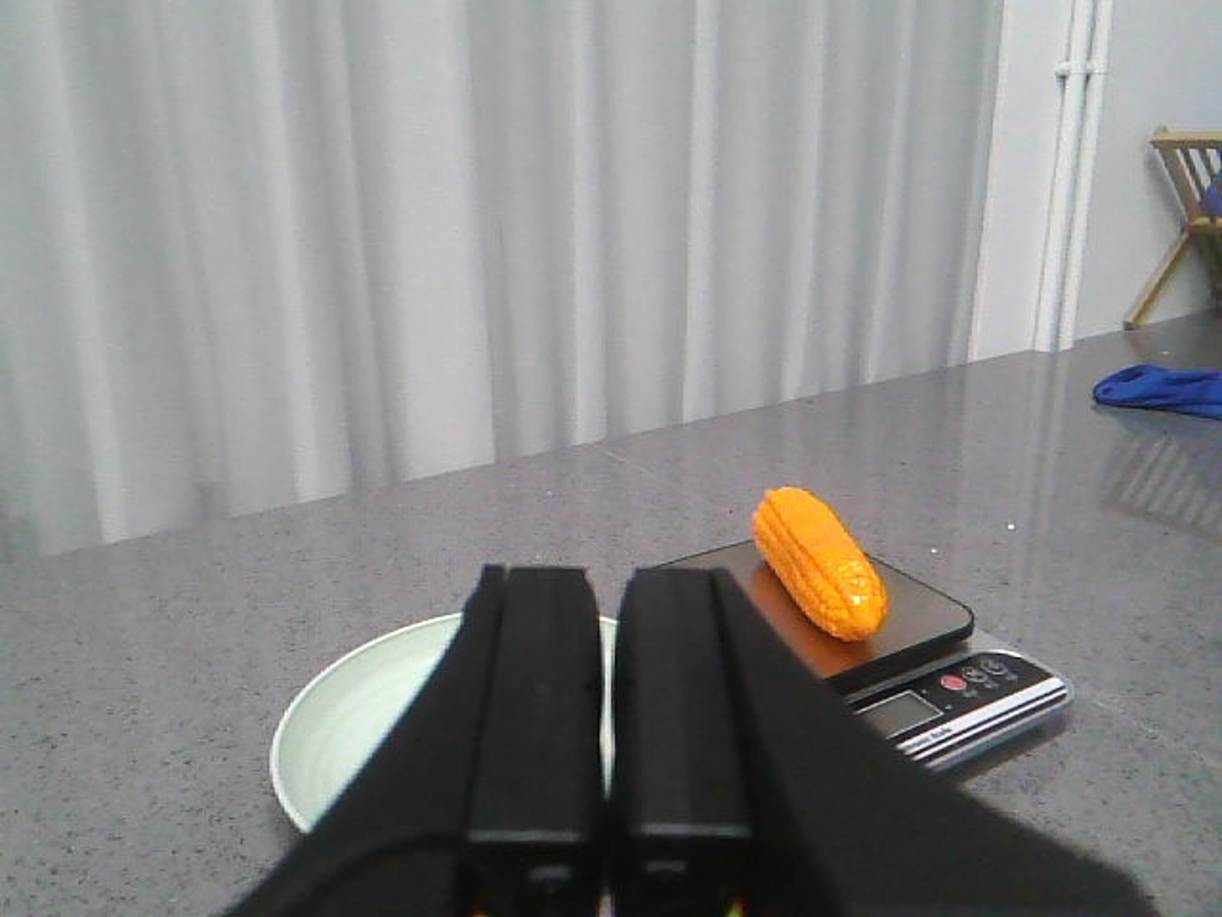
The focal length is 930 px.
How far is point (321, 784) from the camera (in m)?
0.42
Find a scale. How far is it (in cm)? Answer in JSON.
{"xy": [940, 686], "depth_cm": 46.0}
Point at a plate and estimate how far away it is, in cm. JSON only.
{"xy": [350, 705], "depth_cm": 47.3}
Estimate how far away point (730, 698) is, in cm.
9.1
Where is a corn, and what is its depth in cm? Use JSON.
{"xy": [804, 539], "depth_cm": 50.3}
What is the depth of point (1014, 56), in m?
1.12
